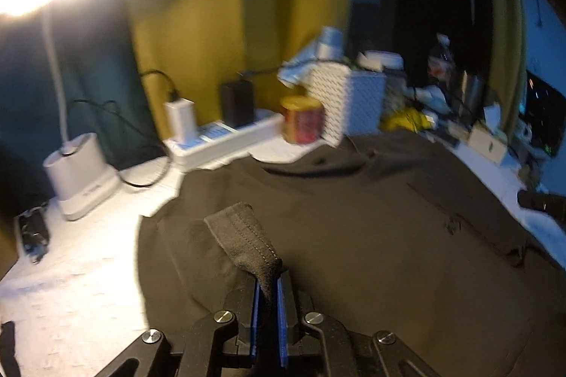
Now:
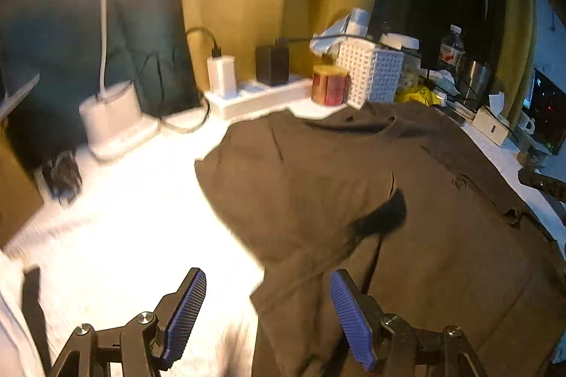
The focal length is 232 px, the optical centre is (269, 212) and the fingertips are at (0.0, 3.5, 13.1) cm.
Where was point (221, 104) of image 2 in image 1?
[181, 153]
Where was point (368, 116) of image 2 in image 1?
[344, 154]
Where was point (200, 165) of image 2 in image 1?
[145, 222]
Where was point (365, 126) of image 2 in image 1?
[340, 167]
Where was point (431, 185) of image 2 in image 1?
[418, 235]
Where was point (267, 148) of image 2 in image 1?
[219, 205]
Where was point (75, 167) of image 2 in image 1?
[43, 224]
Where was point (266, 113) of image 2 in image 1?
[226, 161]
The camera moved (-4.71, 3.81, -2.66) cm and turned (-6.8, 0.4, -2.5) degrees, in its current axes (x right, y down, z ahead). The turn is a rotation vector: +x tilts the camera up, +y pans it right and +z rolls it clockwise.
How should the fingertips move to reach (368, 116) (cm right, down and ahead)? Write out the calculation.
Same point in image 1: (344, 154)
Lens distortion: too large to triangulate
Estimated depth ≈ 28.6 cm
Right of the camera ≈ 13.9 cm
Down from the camera ≈ -13.6 cm
Offset = (right, down, depth) − fingertips = (13.9, -13.6, 28.6) − (0.0, 3.5, 13.1) = (13.9, -17.1, 15.5) cm
Is that point where the fingertips would close? no
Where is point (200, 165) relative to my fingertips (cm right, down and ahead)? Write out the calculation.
Same point in image 1: (145, 222)
Lens distortion: too large to triangulate
Estimated depth ≈ 22.2 cm
Right of the camera ≈ -7.0 cm
Down from the camera ≈ -4.8 cm
Offset = (right, down, depth) − fingertips = (-7.0, -4.8, 22.2) − (0.0, 3.5, 13.1) = (-7.0, -8.3, 9.1) cm
Is that point where the fingertips would close? no
